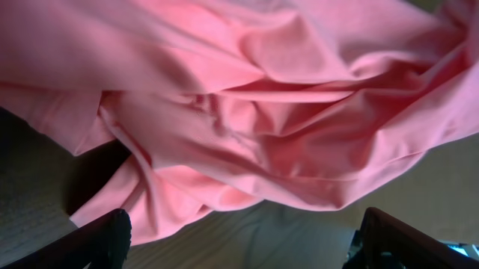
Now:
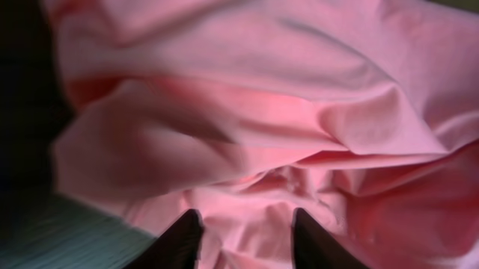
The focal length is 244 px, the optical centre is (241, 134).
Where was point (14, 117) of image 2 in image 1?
out of view
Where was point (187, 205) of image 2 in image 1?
[103, 127]
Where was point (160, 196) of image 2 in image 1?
[73, 110]
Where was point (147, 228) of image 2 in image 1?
[56, 139]
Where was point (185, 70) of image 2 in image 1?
out of view
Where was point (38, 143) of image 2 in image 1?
out of view
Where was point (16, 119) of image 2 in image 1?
out of view
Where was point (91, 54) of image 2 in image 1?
out of view
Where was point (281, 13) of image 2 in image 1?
out of view
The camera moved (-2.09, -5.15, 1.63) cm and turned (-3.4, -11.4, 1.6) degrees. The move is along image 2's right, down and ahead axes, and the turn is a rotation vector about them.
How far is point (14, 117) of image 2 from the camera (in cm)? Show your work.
Same point in image 1: out of view, so can't triangulate
Depth ~ 10.0 cm
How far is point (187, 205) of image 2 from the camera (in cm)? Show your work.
Same point in image 1: (103, 127)
Lens distortion: small
Without the rotation = (103, 127) rotated by (3.4, 11.4, -1.6) degrees = (161, 117)
Parallax in y = 117 - 205 = -88 px
Pixels from centre = 117 - 134 = -17 px
Depth = (focal length * move down - pixels from centre * move ahead) / parallax = (244 * (-5.15) - (-17) * 1.63) / (-88) = (-1256.6 - (-27.71)) / (-88) = -1228.89 / (-88) = 14.0 cm
